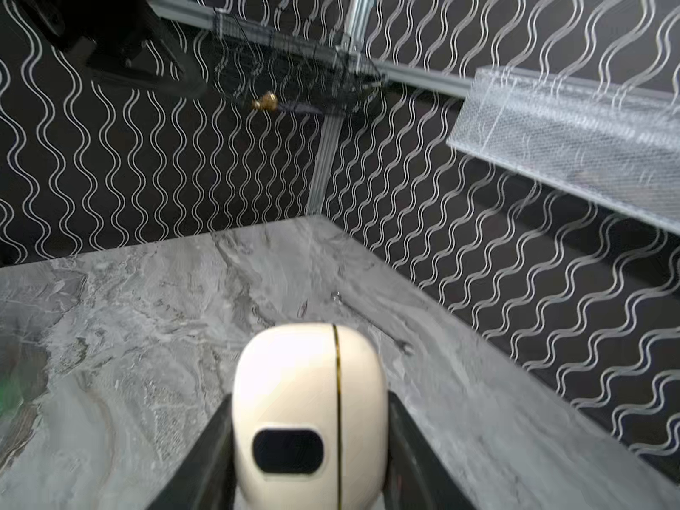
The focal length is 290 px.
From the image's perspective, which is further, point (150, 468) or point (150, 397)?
point (150, 397)

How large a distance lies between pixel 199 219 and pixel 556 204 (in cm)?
73.7

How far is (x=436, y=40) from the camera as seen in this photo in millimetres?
613

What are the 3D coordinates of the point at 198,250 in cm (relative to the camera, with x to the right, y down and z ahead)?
(-30.1, -0.9, 57.2)

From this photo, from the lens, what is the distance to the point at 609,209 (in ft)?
1.638

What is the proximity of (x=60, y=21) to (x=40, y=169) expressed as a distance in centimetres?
41.3

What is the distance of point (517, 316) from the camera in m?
0.609

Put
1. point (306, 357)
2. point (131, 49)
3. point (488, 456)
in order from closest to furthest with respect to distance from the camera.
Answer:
point (306, 357)
point (131, 49)
point (488, 456)

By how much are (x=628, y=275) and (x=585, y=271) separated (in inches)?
1.88

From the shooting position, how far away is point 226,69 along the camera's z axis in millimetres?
548

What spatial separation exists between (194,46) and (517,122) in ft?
1.815

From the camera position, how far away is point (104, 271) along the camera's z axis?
0.453 m

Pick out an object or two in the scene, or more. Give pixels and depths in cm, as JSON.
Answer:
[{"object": "cream case", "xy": [307, 375], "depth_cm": 7.4}]

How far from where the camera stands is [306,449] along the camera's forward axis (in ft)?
0.238

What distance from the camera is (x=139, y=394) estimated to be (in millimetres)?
327

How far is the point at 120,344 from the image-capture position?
366 millimetres

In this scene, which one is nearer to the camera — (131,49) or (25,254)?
(131,49)

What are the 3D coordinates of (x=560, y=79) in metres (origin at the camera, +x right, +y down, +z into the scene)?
(0.356, -0.269, 0.505)
